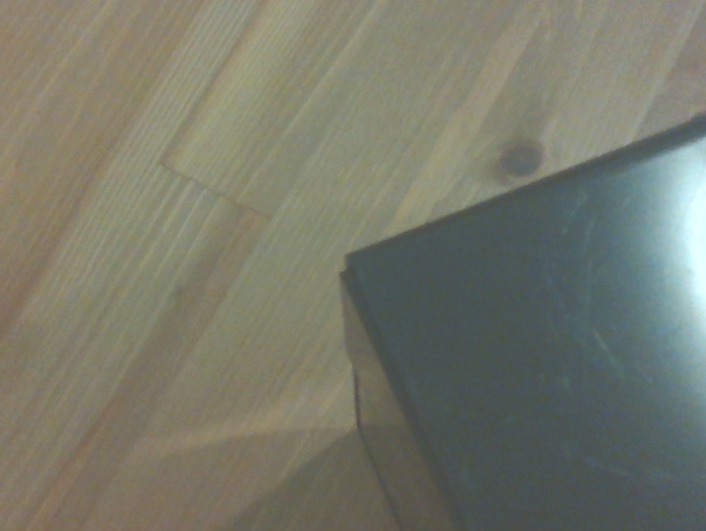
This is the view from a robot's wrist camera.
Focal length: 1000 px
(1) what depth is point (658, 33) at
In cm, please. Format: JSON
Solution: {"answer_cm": 35.7}
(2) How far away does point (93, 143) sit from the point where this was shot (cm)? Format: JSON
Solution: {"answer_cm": 35.2}
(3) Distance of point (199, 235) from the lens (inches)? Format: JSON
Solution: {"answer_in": 13.4}
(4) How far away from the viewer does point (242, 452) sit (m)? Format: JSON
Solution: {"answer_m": 0.317}
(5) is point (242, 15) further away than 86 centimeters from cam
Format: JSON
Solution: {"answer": false}
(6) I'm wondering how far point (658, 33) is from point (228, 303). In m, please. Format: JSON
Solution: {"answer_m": 0.175}
